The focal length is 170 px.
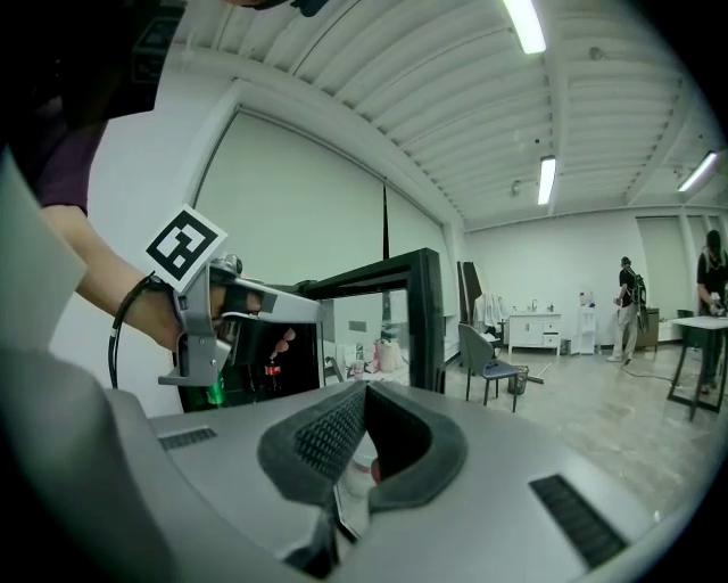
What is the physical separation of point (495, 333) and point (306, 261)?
2775mm

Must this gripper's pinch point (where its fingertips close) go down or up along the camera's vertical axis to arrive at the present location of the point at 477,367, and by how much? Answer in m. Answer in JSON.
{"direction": "down", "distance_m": 0.557}

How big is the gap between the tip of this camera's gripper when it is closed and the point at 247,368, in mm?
639

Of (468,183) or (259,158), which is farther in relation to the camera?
(468,183)

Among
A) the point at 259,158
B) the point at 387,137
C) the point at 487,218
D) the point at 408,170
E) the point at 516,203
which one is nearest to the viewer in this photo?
the point at 259,158

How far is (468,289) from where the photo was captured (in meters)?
2.979

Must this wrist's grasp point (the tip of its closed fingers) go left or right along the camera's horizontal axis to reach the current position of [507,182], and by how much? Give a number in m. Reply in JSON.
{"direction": "right", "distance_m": 2.305}

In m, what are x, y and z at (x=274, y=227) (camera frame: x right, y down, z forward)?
(-0.648, -0.476, 1.074)

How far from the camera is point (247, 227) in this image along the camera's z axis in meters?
0.939

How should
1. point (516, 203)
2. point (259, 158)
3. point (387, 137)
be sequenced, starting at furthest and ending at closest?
point (516, 203)
point (387, 137)
point (259, 158)

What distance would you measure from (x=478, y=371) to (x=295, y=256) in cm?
172.0

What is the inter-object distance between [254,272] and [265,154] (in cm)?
94.3

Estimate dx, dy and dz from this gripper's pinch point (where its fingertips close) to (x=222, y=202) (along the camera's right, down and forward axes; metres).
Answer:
(-0.901, -0.636, 0.704)

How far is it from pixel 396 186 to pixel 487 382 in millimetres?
2480

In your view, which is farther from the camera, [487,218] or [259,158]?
[487,218]

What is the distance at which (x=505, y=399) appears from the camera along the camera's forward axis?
1339mm

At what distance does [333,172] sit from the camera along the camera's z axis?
144.9 cm

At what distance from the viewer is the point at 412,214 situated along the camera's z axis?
7.844ft

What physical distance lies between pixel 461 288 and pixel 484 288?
0.560 metres

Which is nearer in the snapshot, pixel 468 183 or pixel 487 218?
pixel 468 183

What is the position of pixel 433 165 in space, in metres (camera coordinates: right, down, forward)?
(0.935, -1.827, 2.005)

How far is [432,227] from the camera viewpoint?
285.9cm

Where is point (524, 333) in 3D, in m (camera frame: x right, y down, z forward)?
(2.957, 0.709, 2.533)

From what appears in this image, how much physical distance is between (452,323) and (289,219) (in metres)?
3.129

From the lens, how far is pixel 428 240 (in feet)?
8.756

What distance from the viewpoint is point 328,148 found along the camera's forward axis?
1400 millimetres

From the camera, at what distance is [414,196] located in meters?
2.366
